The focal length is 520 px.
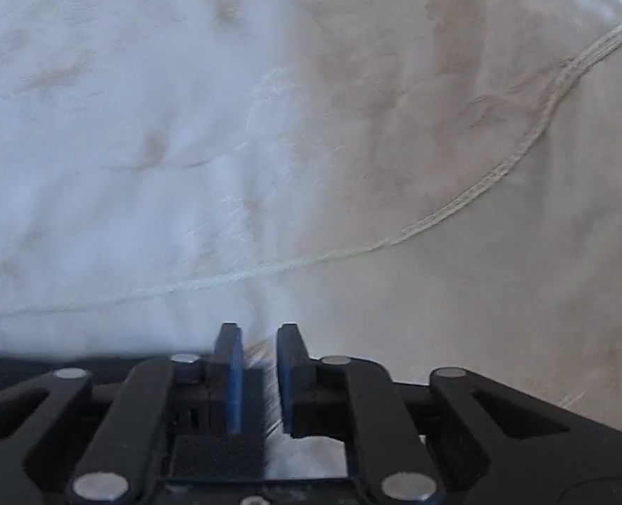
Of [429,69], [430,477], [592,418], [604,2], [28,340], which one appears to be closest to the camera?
[430,477]

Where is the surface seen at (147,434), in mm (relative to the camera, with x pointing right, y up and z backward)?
(-23, -26, -71)

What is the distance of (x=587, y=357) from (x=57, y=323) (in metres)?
0.230

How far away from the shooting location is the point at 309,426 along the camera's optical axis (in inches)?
3.92

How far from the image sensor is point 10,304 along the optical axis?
0.237m

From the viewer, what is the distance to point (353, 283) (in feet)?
0.783

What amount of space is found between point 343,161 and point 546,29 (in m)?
0.122

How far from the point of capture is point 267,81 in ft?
0.990

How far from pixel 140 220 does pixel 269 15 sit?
0.169 meters

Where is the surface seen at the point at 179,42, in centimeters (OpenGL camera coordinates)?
(-8.5, 13.9, -32.5)

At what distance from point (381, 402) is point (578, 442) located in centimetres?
3.3

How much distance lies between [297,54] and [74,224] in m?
0.166

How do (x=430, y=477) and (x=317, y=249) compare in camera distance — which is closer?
(x=430, y=477)

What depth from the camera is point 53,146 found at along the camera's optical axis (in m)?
0.285

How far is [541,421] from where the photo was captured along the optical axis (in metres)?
0.078

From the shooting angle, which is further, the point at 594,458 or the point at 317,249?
the point at 317,249

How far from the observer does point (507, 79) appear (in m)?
0.222

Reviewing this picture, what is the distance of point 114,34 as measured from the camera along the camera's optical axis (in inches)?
13.12

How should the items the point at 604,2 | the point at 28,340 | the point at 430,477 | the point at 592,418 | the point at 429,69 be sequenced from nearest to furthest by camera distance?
the point at 430,477 < the point at 592,418 < the point at 604,2 < the point at 28,340 < the point at 429,69

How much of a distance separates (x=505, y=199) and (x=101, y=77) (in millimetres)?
255

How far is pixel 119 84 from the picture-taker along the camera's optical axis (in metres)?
0.308

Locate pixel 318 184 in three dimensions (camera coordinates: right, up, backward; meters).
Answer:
(0.004, 0.034, -0.265)
